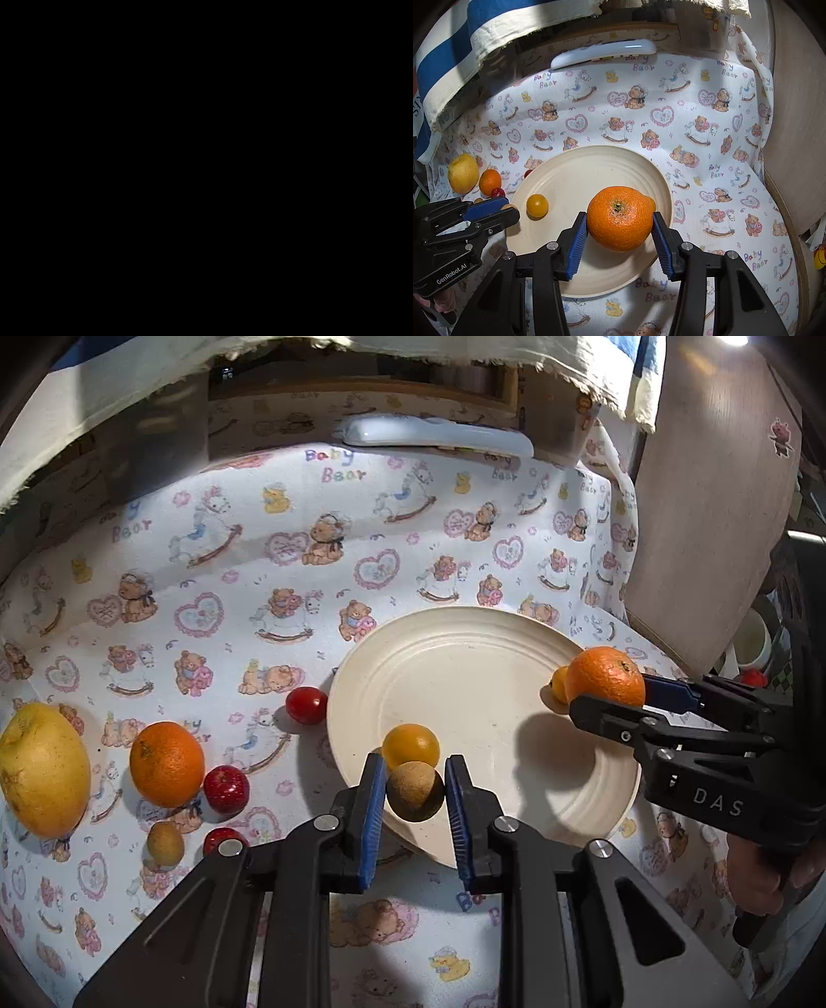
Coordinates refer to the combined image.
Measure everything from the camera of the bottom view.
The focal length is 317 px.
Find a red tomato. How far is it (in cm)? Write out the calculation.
Pixel: (306, 705)
Opposite edges: (303, 724), (307, 686)
Size in pixels = √((307 − 303)² + (724 − 686)²) = 38 px
Actual size ≈ 2.3 cm
Depth = focal length × actual size / size in pixels = 317 × 2.3 / 38 = 19.2 cm
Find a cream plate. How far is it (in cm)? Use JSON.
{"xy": [517, 698], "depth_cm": 20.9}
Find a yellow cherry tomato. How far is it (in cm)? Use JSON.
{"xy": [411, 745], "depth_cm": 15.4}
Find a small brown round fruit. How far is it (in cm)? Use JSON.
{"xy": [416, 791], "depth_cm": 11.0}
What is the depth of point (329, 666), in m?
0.226
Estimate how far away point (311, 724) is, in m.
0.185
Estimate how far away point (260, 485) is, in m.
0.139
